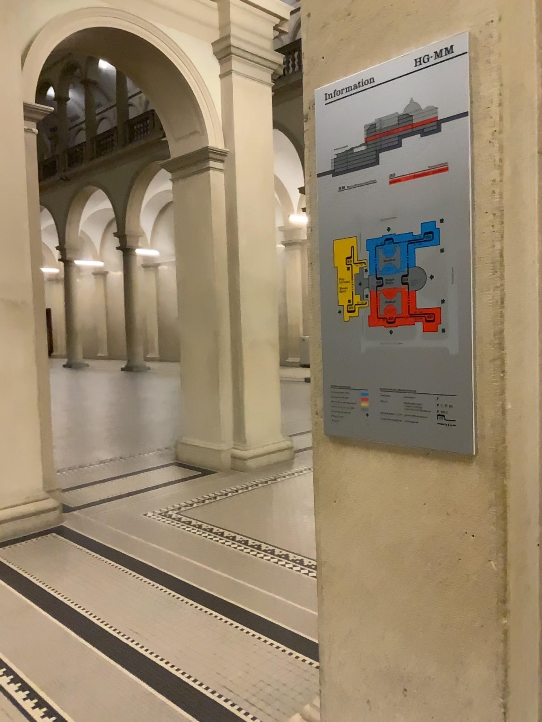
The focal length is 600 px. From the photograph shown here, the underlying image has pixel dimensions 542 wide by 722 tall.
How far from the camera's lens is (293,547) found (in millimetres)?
3900

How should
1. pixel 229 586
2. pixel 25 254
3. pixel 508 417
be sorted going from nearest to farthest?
pixel 508 417, pixel 229 586, pixel 25 254

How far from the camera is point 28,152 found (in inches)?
174

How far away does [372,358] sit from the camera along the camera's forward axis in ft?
4.86

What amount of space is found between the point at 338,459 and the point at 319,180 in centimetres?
74

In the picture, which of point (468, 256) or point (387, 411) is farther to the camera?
point (387, 411)

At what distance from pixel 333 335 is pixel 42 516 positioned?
3667 millimetres

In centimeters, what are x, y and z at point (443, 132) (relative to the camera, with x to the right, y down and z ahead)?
(38, -48, 132)

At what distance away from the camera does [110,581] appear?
3.49 meters

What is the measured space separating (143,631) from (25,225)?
3.02 metres

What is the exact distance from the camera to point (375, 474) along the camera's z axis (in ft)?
4.97

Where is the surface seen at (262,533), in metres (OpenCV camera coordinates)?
(-0.05, 1.24, 4.15)

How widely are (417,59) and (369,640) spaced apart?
1.42 m

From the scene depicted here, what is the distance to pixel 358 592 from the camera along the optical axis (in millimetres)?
1570

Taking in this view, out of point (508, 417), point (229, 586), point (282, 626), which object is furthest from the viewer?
point (229, 586)

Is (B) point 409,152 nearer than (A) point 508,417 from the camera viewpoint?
No

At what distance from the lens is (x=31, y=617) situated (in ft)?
10.2

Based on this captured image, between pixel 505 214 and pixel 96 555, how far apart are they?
3.46 meters

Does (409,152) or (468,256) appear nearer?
(468,256)

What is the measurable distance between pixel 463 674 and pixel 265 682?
51.2 inches

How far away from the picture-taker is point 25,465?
177 inches

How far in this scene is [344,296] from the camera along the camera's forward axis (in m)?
1.53

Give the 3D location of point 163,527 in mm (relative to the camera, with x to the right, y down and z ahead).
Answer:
(-760, 1250, 4312)
